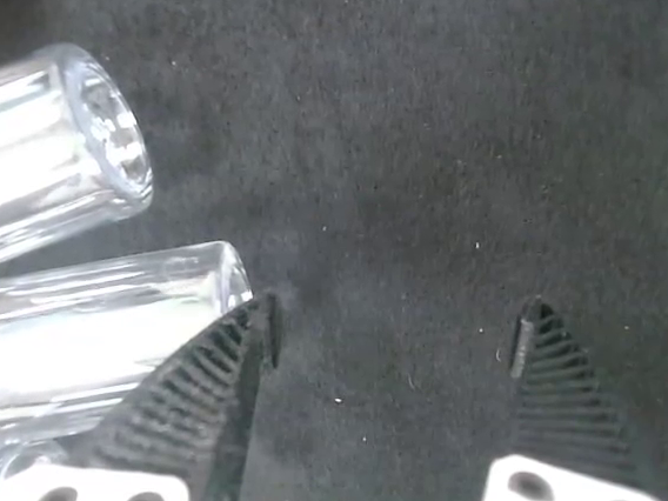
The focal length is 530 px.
closer to camera (point (61, 95) vs point (356, 152)): point (61, 95)
point (401, 276) camera depth (inches): 6.2
distance point (401, 276) to point (112, 353) (inches): 3.3
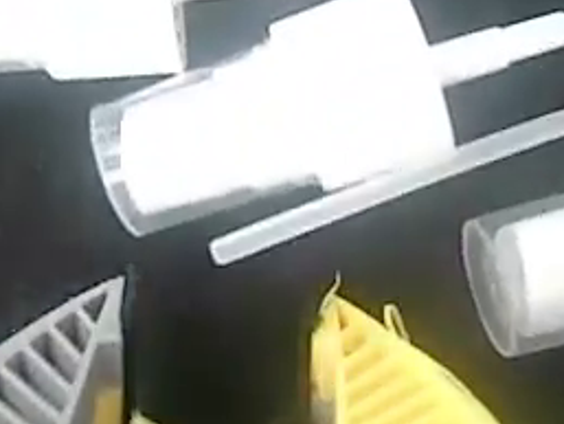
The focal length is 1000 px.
point (14, 110) camera depth (inches): 5.4
distance point (242, 113) to point (475, 212) (inches): 1.5
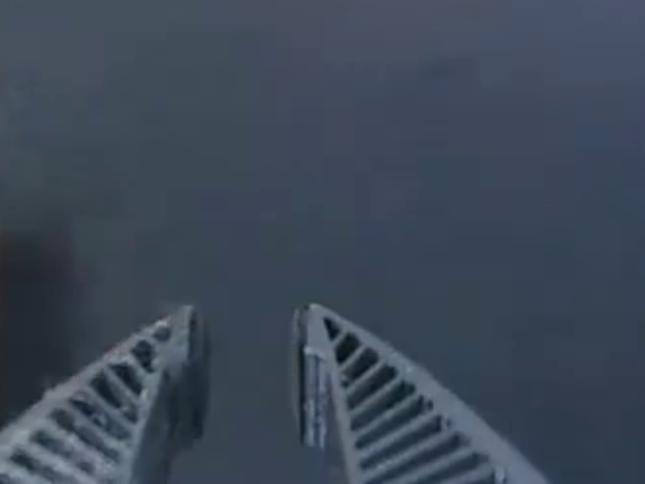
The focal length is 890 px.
point (265, 202) camera depth (inches): 12.5
distance point (167, 224) to point (500, 249) (inches): 4.6
